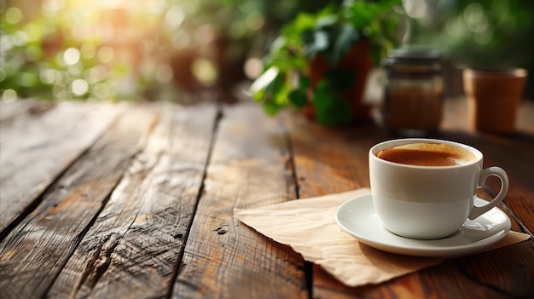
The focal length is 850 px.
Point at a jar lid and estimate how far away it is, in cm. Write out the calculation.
Position in the image: (413, 56)
Edge pixels: (385, 60), (439, 56)
Span in the image = √((439 - 385)² + (60 - 56)²) = 54 px
Actual span ≈ 7.2 cm
Depth = focal length × actual span / span in the image = 850 × 7.2 / 54 = 113.3 cm
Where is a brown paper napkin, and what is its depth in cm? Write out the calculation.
Position in the image: (334, 242)
Edge pixels: (235, 211), (524, 239)
Span in the image = √((524 - 235)² + (239 - 211)²) = 290 px
Actual span ≈ 25.7 cm
Depth = focal length × actual span / span in the image = 850 × 25.7 / 290 = 75.3 cm
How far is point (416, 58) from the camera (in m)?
1.10
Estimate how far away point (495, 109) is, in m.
1.13
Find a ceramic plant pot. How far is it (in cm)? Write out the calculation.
Position in the image: (360, 82)
Edge pixels: (352, 120), (355, 43)
Span in the image = √((355 - 352)² + (120 - 43)²) = 77 px
Actual span ≈ 10.8 cm
Depth = focal length × actual span / span in the image = 850 × 10.8 / 77 = 119.2 cm
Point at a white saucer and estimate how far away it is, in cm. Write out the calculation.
Position in the image: (448, 246)
Edge pixels: (339, 224), (504, 236)
Span in the image = √((504 - 339)² + (236 - 224)²) = 165 px
Actual span ≈ 14.6 cm
Depth = focal length × actual span / span in the image = 850 × 14.6 / 165 = 75.2 cm
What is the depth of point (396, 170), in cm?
72.3
